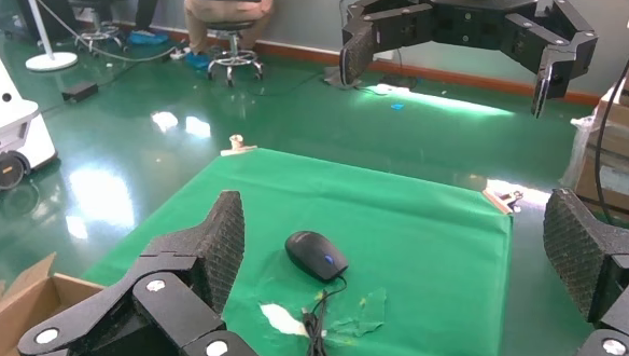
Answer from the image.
Find a black mouse. Give the pixel, then the depth in feet. (x=315, y=255), 2.2 feet
i need the depth for the spot at (x=453, y=164) 7.0 feet
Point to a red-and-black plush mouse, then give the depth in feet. can't see any red-and-black plush mouse
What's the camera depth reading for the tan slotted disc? no tan slotted disc visible
Distance of the spot at (x=102, y=341) from the lens? 0.3 feet
